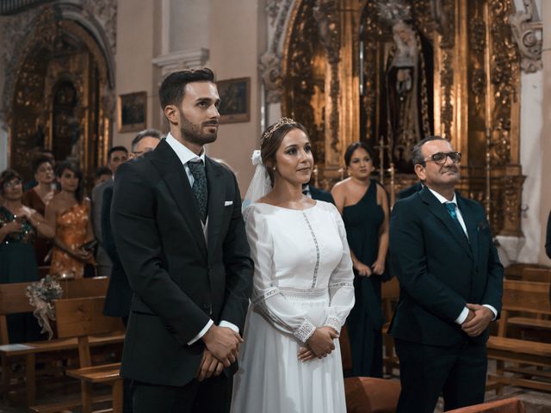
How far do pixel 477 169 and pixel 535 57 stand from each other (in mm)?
1422

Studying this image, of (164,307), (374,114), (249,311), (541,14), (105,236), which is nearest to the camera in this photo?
(164,307)

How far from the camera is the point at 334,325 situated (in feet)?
11.1

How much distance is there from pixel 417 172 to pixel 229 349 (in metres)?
1.69

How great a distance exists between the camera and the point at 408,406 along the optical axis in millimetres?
3955

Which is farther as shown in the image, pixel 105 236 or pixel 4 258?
pixel 4 258

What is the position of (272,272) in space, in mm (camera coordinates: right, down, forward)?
(-13, 277, 3428)

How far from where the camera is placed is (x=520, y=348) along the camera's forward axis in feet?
19.5

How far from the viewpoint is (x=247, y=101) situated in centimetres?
1126

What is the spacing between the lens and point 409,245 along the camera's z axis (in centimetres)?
399

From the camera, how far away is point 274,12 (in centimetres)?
1122

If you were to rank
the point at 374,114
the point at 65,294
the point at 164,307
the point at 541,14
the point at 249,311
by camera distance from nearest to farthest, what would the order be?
the point at 164,307
the point at 249,311
the point at 65,294
the point at 541,14
the point at 374,114

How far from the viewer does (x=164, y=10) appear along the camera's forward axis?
1307cm

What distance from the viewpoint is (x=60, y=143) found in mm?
16844

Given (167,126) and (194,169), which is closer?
(194,169)

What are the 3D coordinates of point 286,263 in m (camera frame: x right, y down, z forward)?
(0.04, 0.24, 3.40)

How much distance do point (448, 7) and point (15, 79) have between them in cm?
1024

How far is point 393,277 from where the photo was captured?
6965 millimetres

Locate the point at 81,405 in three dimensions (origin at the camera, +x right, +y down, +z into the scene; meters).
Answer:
(-1.40, 1.44, 5.86)

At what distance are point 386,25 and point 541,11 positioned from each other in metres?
2.55

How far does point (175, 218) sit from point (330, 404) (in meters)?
1.09

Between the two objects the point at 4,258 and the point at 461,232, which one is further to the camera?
the point at 4,258

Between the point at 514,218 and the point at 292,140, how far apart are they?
5.75 m
